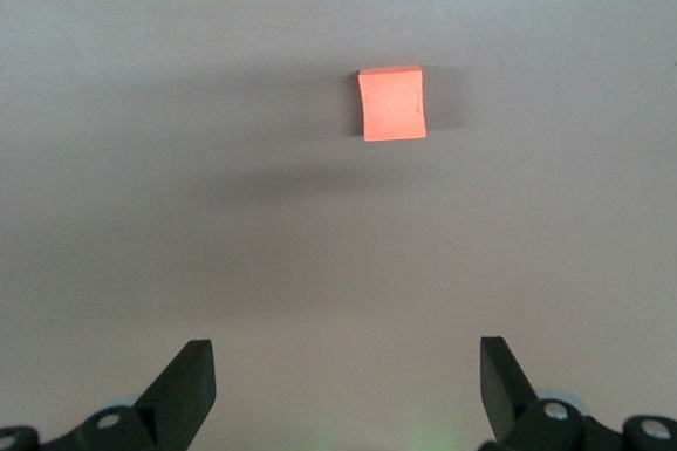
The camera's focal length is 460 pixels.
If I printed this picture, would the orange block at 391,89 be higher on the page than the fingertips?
Yes
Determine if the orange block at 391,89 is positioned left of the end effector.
No
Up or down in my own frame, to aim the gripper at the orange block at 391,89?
Up
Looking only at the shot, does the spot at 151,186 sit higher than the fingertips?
Yes
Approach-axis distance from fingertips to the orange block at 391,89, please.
282 mm
